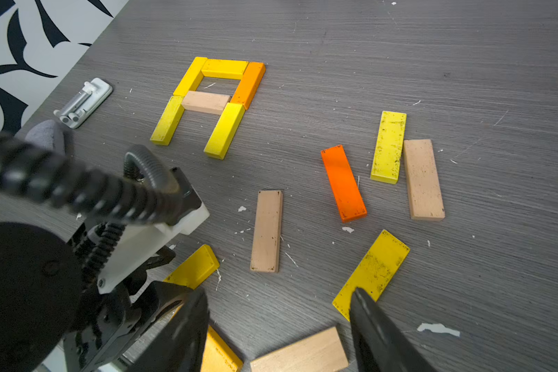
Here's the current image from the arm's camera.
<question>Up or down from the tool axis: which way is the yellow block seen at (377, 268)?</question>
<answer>down</answer>
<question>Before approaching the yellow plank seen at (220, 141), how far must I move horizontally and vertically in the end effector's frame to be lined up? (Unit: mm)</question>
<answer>98 millimetres to the left, then 37 millimetres down</answer>
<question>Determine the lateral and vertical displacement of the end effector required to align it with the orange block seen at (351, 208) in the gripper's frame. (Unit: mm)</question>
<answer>73 millimetres to the right, then 67 millimetres down</answer>
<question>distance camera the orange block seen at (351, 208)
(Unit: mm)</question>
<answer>258 millimetres</answer>
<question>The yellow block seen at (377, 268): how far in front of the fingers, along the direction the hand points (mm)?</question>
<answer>101 millimetres</answer>
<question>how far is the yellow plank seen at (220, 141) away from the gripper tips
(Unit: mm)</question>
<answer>283 millimetres</answer>
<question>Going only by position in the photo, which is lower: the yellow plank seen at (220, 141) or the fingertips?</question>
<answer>the fingertips</answer>
